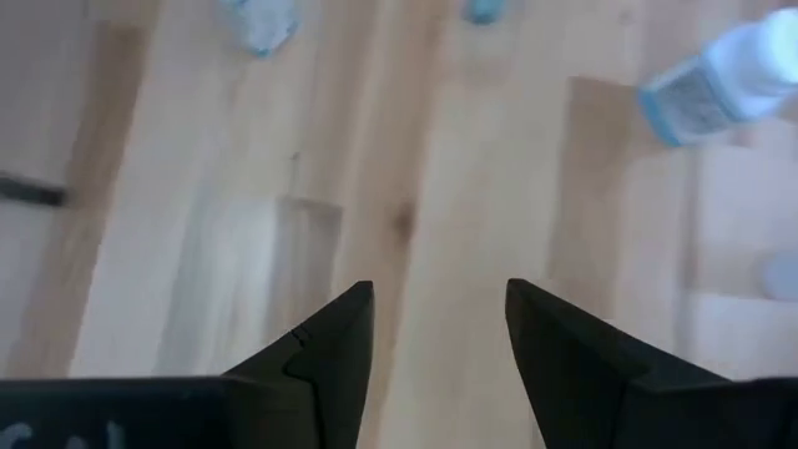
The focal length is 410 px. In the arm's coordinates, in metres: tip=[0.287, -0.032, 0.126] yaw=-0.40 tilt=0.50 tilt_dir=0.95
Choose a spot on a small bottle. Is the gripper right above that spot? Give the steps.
Small bottle: at (730, 86)
Spot straight below the gripper: (394, 291)
Gap right in the picture ≈ 0.170 m
Gap up in the picture ≈ 0.107 m
Picture right, in the arm's axes = (cos(yaw), sin(yaw)) = (cos(-0.40), sin(-0.40)) = (0.921, -0.389)
Picture up, in the arm's axes = (-sin(yaw), cos(yaw)) = (0.389, 0.921)
Move = gap right × picture right + gap up × picture up = 0.170 × (0.921, -0.389) + 0.107 × (0.389, 0.921) = (0.198, 0.032) m
Goal = tip + move = (0.287, -0.032) + (0.198, 0.032) = (0.485, 0.000) m
Length of the move = √(0.198² + 0.032²) = 0.201 m
Lined up (within 0.02 m)? 0.201 ≥ 0.02, so no
